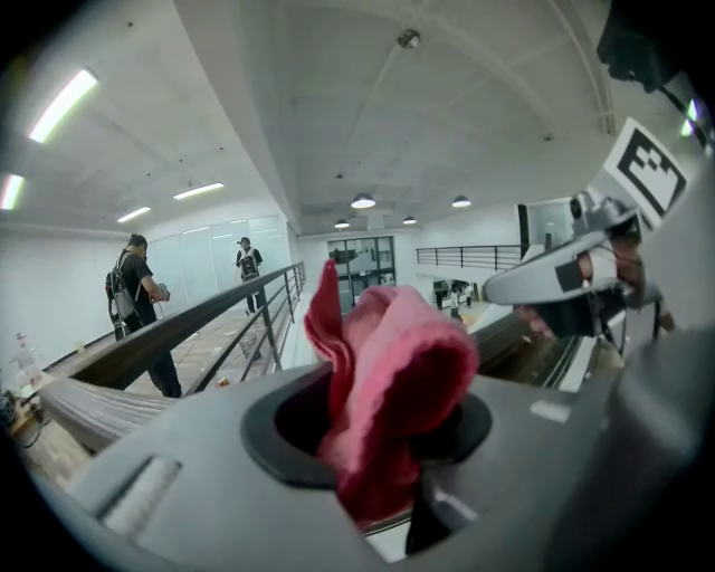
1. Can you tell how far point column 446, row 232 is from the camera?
6.58 m
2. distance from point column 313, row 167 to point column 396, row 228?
5.03 m
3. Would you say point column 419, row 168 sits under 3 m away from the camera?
no
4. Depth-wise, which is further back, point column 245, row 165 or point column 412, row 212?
point column 412, row 212
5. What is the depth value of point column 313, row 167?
3.93 m
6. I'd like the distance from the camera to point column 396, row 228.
7.90 m
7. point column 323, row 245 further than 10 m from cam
no
